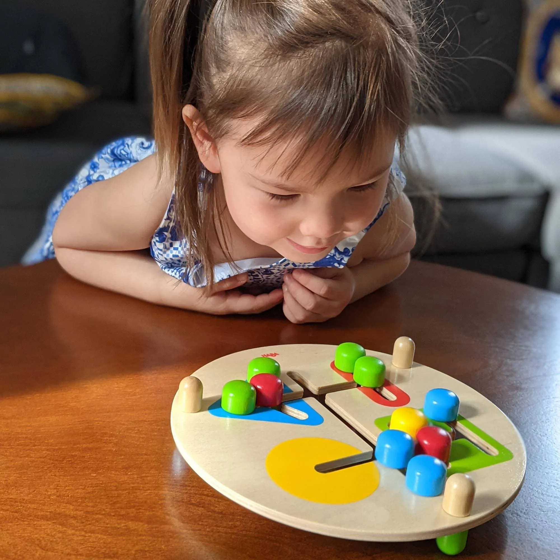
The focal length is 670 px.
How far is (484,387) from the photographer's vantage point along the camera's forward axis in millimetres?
662

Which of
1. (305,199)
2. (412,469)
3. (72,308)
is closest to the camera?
(412,469)

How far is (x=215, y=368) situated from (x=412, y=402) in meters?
0.18

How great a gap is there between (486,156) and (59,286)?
114 cm

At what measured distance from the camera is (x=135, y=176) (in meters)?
0.84

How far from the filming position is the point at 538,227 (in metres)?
1.69

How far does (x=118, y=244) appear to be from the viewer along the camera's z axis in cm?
89

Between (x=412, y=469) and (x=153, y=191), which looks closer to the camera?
(x=412, y=469)

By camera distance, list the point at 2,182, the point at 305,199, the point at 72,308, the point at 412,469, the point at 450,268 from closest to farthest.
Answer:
1. the point at 412,469
2. the point at 305,199
3. the point at 72,308
4. the point at 450,268
5. the point at 2,182

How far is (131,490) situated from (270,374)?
0.51 feet

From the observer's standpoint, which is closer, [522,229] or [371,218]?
[371,218]

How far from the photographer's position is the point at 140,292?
32.3 inches

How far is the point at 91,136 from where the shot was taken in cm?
156

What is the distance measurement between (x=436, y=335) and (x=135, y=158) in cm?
55

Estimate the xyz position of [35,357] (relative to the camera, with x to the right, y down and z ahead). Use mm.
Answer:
(-242, 77, 668)

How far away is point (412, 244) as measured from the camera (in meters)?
0.96

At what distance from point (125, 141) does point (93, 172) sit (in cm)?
7

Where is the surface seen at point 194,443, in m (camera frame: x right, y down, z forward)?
(-0.06, 0.12, 0.50)

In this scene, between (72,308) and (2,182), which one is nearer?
(72,308)

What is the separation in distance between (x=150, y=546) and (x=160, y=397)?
190 millimetres

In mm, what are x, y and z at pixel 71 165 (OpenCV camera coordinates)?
(-464, -255, 1501)

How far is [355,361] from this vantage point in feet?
2.06

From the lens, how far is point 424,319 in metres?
0.82
